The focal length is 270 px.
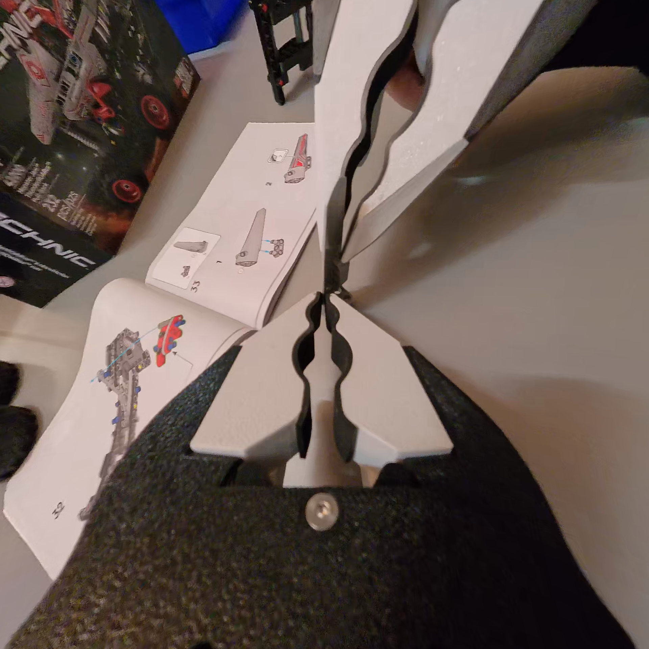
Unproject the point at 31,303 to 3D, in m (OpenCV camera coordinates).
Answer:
(-0.276, -0.020, 0.256)

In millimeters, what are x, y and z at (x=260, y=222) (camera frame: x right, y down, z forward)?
(-52, -83, 222)

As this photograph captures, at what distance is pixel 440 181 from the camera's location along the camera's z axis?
0.191 m

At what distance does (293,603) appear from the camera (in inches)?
1.57

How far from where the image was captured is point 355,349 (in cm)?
9.6

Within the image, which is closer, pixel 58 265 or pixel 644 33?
pixel 644 33

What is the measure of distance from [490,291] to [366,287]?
0.071 m

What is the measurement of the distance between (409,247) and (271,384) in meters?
0.140

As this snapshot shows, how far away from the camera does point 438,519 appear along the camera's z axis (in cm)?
4.9

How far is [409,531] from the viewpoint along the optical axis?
0.047m

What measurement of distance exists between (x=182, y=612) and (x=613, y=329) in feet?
0.625

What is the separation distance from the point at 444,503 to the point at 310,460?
0.363 ft

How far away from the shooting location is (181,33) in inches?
13.92

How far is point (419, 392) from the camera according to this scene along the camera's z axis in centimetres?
7.9

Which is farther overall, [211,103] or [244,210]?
[211,103]

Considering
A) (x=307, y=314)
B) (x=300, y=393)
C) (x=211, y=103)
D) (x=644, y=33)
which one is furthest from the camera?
(x=211, y=103)

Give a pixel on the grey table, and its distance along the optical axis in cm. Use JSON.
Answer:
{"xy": [509, 316], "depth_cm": 14.8}

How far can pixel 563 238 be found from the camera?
0.154 m
